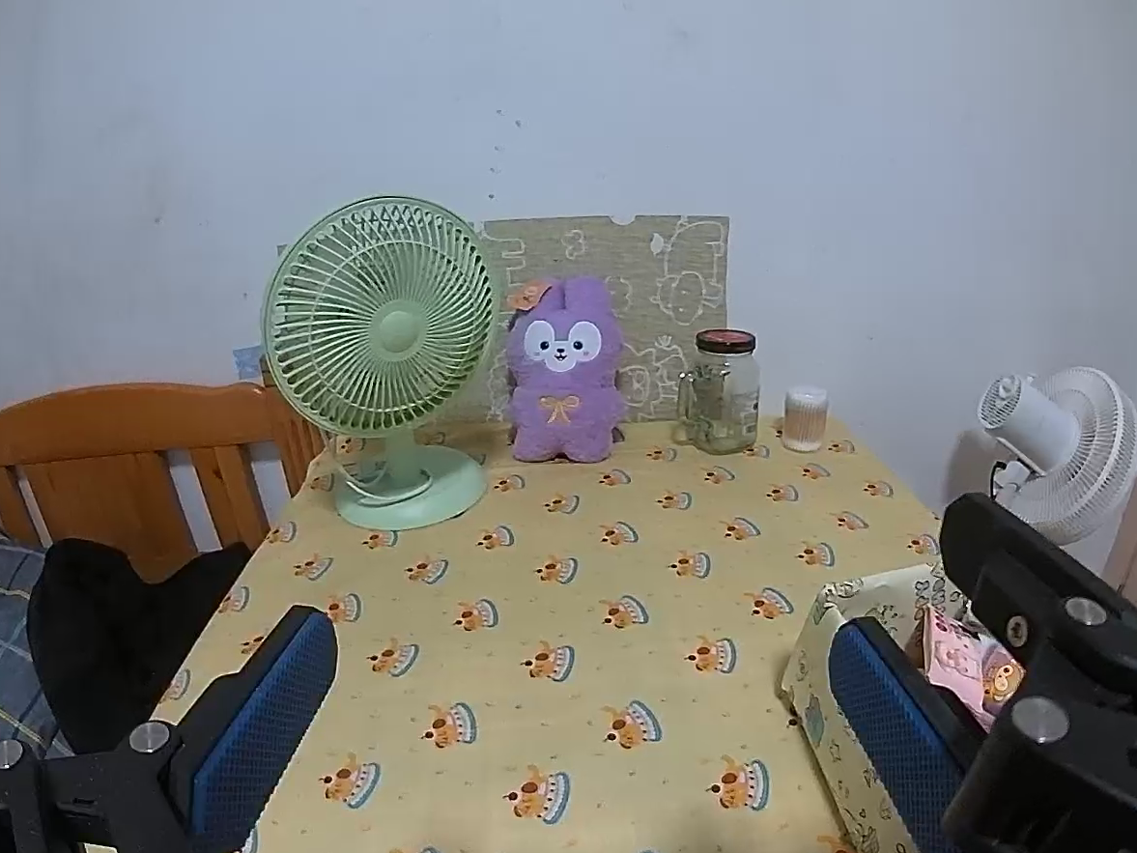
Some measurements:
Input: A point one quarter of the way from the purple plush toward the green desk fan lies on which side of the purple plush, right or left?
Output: left
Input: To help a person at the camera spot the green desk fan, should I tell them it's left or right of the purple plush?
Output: left
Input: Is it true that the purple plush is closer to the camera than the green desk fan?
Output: no
